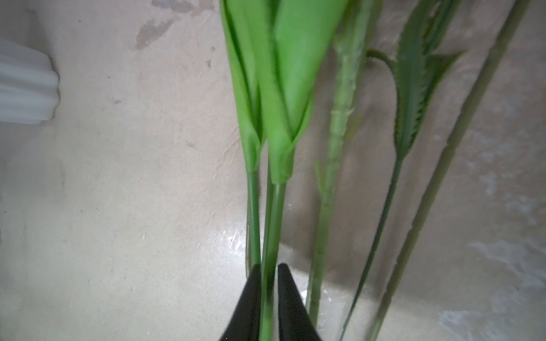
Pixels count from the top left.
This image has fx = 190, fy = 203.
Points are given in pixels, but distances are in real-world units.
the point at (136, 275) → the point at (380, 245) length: 18.1 centimeters.
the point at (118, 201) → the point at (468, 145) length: 22.7 centimeters.
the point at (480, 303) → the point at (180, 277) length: 17.7 centimeters.
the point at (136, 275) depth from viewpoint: 15.6 centimeters.
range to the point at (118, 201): 15.5 centimeters.
